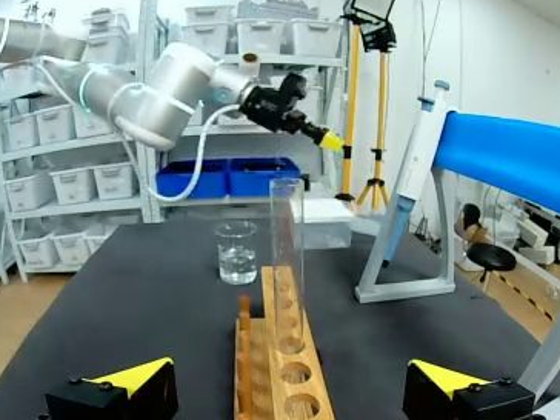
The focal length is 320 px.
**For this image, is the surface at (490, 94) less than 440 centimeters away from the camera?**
Yes

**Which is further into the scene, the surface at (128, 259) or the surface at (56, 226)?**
surface at (56, 226)

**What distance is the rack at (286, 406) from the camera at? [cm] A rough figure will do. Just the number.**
17

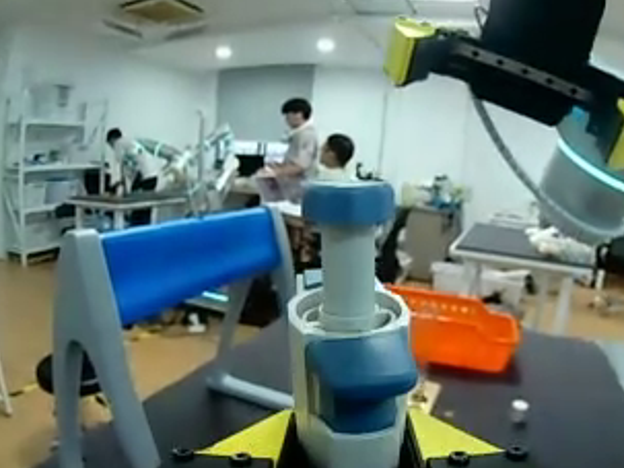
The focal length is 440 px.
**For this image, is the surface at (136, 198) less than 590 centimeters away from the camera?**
Yes

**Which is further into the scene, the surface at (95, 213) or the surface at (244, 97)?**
surface at (244, 97)

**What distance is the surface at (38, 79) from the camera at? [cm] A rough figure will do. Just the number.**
390

